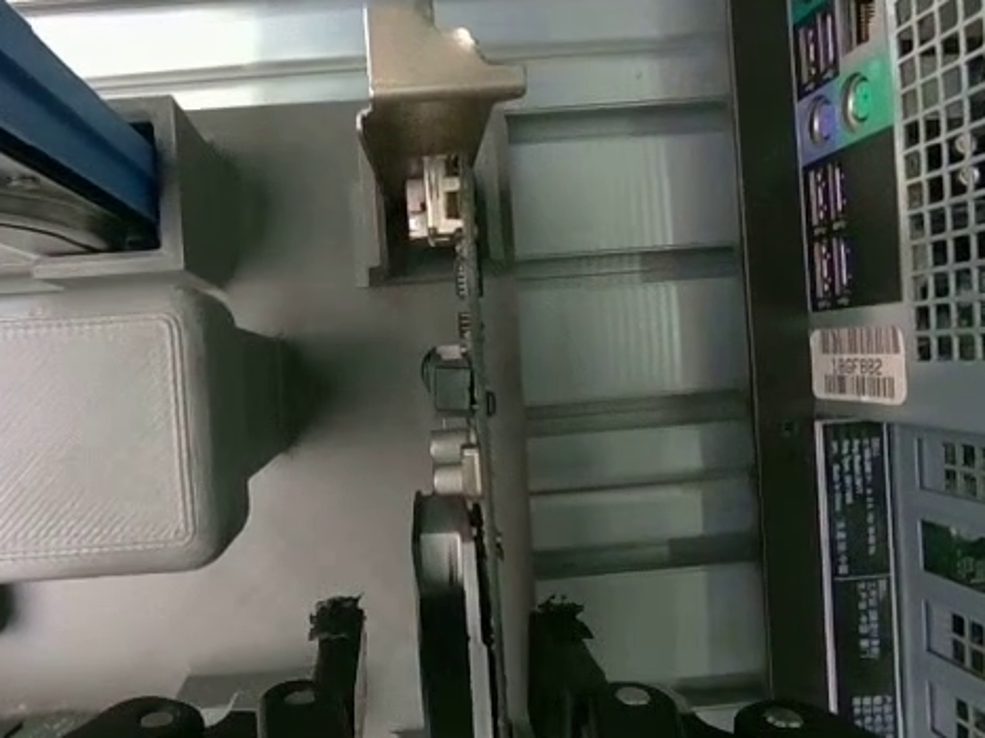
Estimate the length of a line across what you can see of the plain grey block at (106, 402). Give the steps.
True size ≈ 2.8 cm
Endpoints: (99, 287), (117, 573)
Size in pixels = √((117 − 99)² + (573 − 287)²) = 287 px
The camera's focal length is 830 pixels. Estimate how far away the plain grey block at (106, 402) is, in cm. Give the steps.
Distance = focal length × true size / size in pixels = 830 × 2.8 / 287 = 8.1 cm
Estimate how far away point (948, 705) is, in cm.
19.6
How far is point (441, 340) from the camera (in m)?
0.22
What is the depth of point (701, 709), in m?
0.23
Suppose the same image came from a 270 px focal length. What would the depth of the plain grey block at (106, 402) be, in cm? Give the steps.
Distance = focal length × true size / size in pixels = 270 × 2.8 / 287 = 2.6 cm
